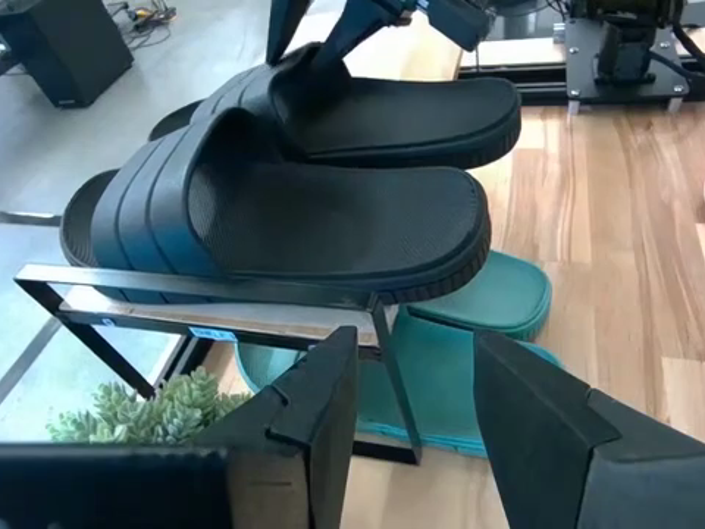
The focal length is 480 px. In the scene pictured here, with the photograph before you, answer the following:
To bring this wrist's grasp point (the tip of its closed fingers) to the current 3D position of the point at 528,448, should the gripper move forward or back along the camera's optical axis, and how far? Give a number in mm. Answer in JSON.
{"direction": "back", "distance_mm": 35}

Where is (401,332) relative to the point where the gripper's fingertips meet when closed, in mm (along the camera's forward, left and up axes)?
(250, -21, -32)

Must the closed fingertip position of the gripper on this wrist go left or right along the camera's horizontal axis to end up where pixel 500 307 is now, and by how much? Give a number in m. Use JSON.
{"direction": "right", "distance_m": 0.094}

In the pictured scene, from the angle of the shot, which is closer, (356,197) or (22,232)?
(356,197)

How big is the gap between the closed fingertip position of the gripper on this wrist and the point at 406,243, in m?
0.112

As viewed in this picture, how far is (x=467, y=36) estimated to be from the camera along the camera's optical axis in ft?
0.883

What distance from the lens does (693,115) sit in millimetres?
498

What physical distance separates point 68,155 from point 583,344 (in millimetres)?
3355

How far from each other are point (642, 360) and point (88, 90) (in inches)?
151.70

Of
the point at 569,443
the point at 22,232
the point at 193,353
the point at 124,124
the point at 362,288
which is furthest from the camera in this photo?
the point at 124,124

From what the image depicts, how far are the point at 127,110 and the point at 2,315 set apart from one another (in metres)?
1.680

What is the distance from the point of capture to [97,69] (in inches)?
134.86

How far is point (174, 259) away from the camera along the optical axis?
8.83 inches

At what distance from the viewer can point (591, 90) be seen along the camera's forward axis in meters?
0.536

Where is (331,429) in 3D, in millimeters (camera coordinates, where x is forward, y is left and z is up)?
(71, 3, -25)

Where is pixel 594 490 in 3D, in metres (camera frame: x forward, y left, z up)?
(0.056, -0.030, -0.028)

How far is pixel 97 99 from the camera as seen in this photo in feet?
11.336

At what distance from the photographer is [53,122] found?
3.386 meters

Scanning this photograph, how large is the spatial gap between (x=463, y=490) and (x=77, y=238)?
0.877 feet

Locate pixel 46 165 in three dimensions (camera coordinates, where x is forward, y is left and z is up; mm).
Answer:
(2970, 1849, 599)

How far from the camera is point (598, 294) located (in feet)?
1.216

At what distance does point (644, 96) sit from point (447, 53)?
10.37 inches

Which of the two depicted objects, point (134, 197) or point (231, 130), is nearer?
point (134, 197)

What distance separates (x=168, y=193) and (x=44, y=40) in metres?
3.645

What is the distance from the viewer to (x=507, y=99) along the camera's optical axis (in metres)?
0.281

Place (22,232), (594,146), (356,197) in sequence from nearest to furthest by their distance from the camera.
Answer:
1. (356,197)
2. (594,146)
3. (22,232)

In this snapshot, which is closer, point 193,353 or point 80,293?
point 80,293
